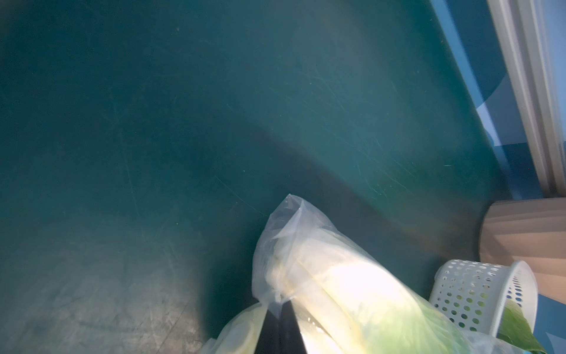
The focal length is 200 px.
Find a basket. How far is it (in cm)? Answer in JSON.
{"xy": [474, 286], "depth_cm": 28.1}
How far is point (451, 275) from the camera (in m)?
0.31
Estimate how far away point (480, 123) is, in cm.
37.8
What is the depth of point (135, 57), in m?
0.12
